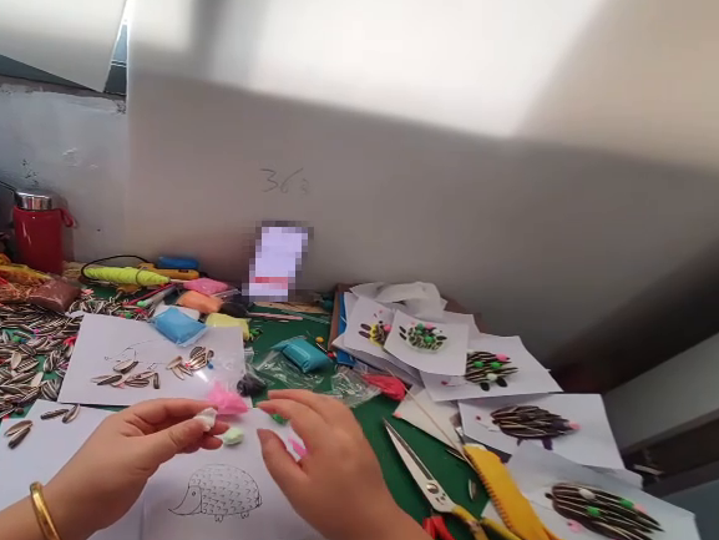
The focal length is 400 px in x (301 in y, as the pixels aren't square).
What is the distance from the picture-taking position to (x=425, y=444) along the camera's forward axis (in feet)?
1.56

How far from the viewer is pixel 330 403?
33.4cm

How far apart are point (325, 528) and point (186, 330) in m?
0.31

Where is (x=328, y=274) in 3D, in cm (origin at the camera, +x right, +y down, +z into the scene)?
(-5.5, 1.1, 69.6)

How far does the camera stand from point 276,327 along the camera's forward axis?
0.58 meters

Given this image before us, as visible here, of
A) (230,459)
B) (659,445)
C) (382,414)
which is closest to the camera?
(230,459)

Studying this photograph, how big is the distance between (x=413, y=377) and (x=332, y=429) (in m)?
0.27

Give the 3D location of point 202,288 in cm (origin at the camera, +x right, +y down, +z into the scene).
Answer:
(-23.3, 3.6, 56.5)

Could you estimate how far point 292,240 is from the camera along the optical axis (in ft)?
2.08

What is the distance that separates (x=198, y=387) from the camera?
16.77 inches

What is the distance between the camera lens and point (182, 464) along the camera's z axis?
1.073 feet

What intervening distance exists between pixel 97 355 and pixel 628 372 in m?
1.01

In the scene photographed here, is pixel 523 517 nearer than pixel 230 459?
No

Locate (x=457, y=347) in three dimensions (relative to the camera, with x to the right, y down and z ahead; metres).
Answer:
(0.122, 0.140, 0.594)

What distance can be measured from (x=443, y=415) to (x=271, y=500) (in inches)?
10.09

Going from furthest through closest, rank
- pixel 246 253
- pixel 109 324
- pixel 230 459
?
pixel 246 253, pixel 109 324, pixel 230 459

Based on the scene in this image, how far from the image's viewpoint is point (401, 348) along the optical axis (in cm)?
58.1

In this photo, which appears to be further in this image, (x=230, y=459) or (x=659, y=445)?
(x=659, y=445)

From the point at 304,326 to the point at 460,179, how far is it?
344mm

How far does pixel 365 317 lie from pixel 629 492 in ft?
1.18

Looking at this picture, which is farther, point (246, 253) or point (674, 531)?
point (246, 253)

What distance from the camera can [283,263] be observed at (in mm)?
638

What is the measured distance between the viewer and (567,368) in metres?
0.94
